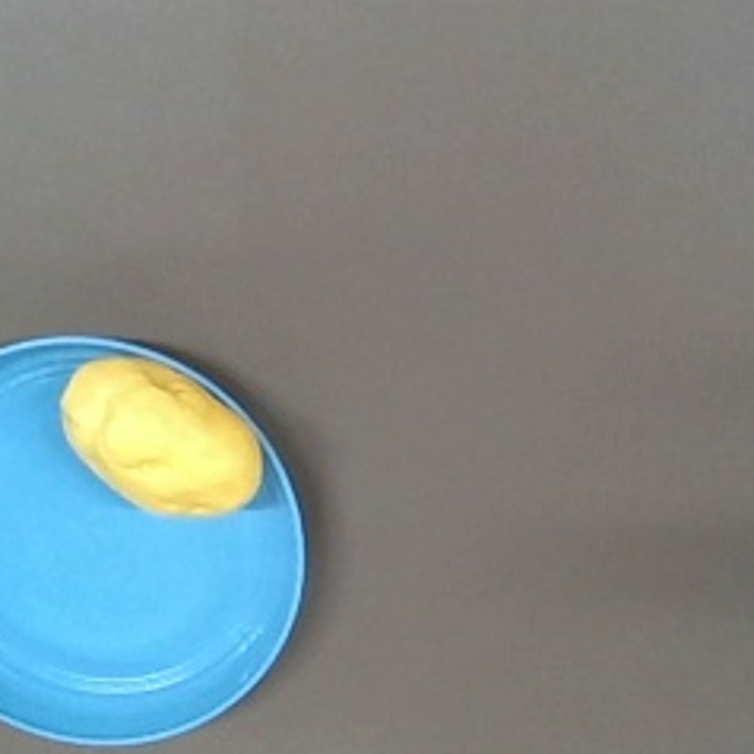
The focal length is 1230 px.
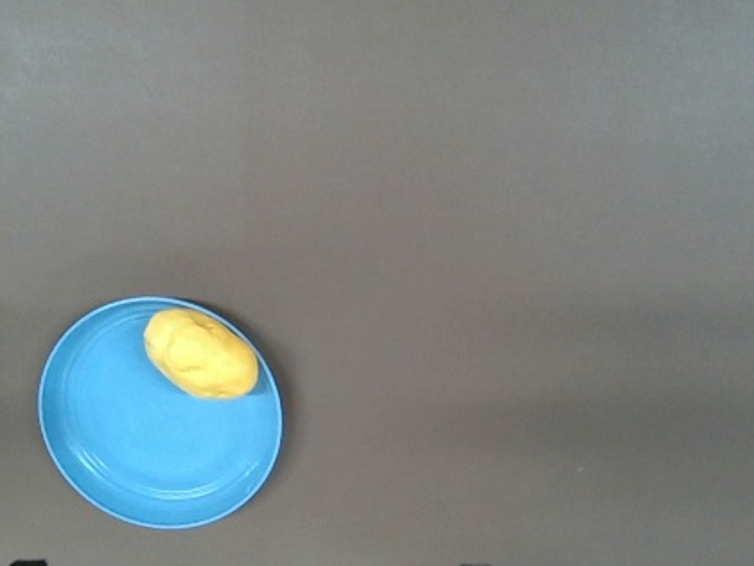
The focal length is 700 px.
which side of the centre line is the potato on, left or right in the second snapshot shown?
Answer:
Left
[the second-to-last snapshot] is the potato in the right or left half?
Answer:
Left
